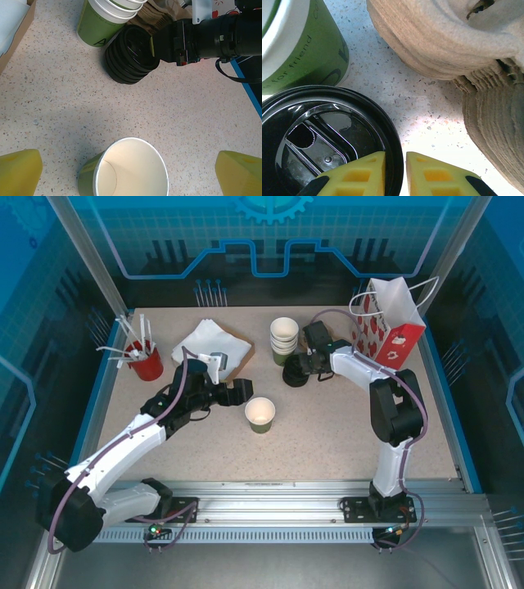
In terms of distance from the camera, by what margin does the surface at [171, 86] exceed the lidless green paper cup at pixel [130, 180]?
About 18.3 centimeters
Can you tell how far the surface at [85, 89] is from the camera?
About 32.0 centimeters
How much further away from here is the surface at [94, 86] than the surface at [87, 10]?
About 4.6 centimeters
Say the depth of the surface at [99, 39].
About 32.3 centimeters
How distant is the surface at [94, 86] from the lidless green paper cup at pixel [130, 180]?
About 16.8 centimeters
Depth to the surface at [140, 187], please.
About 23.8 centimeters
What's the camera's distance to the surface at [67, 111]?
About 29.0 centimeters
